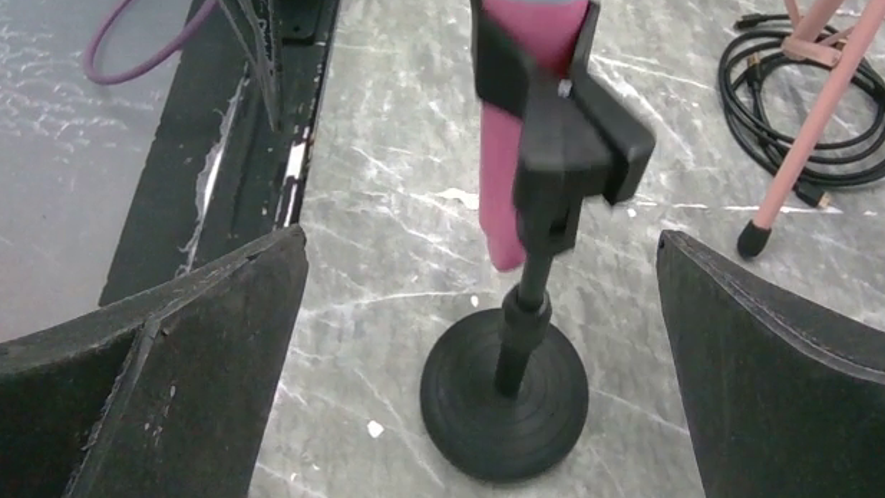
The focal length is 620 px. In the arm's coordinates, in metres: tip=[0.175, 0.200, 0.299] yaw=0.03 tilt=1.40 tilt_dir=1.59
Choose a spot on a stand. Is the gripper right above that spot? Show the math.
Stand: at (505, 378)
Where the gripper would land: (459, 425)
Offset right in the picture ≈ 0.027 m
Offset up in the picture ≈ 0.023 m
Picture right, in the arm's axes = (cos(yaw), sin(yaw)) = (cos(0.03), sin(0.03)) = (1.000, 0.030)
Picture up, in the arm's axes = (-sin(yaw), cos(yaw)) = (-0.030, 1.000)
Move = offset right × picture right + offset up × picture up = 0.027 × (1.000, 0.030) + 0.023 × (-0.030, 1.000) = (0.026, 0.024) m
Target = tip + move = (0.175, 0.200) + (0.026, 0.024) = (0.201, 0.224) m
Distance to move = √(0.026² + 0.024²) = 0.035 m
Lined up (within 0.02 m)? 0.035 ≥ 0.02, so no
